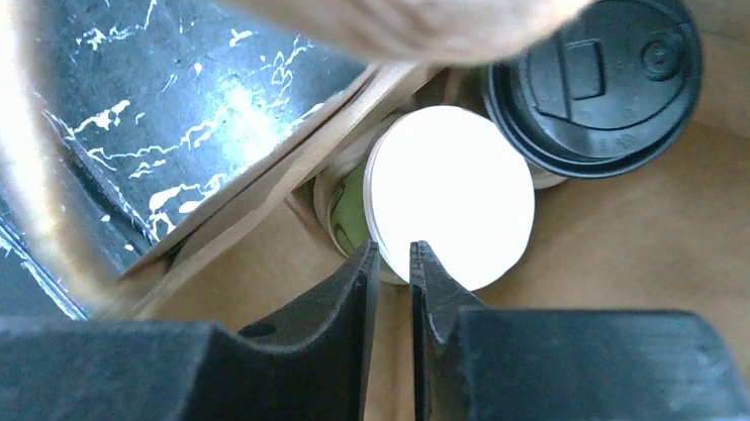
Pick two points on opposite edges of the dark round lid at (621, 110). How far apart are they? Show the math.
True size ≈ 6.4 cm
Opposite edges: (564, 27), (653, 157)
Size in the image = √((653 - 564)² + (157 - 27)²) = 158 px
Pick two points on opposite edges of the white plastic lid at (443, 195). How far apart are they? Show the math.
True size ≈ 7.7 cm
Opposite edges: (363, 184), (534, 208)
Size in the image = √((534 - 363)² + (208 - 184)²) = 173 px
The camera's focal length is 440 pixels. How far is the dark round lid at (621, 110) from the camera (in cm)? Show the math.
Depth = focal length × true size / size in the image = 440 × 6.4 / 158 = 17.8 cm
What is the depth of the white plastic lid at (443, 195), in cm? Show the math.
Depth = focal length × true size / size in the image = 440 × 7.7 / 173 = 19.6 cm
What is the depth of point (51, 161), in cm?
29.6
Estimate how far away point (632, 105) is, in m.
0.17
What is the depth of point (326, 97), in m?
0.31
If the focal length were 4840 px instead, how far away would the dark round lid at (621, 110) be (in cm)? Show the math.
Depth = focal length × true size / size in the image = 4840 × 6.4 / 158 = 196.1 cm
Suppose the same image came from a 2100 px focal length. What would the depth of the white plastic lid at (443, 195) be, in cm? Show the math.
Depth = focal length × true size / size in the image = 2100 × 7.7 / 173 = 93.5 cm
